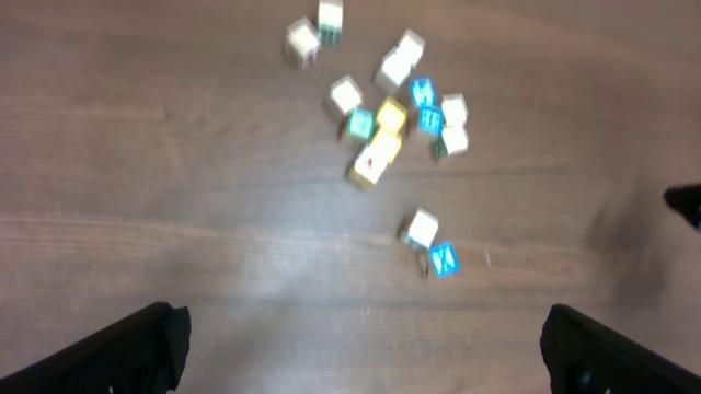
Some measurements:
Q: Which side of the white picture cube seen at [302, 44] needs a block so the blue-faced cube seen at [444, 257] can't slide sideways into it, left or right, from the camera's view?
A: right
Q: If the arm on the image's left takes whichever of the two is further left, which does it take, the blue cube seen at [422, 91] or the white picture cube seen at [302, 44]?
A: the white picture cube
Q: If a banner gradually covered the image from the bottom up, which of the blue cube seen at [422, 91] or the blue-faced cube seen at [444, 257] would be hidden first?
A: the blue-faced cube
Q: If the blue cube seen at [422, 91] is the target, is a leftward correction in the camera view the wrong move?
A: yes
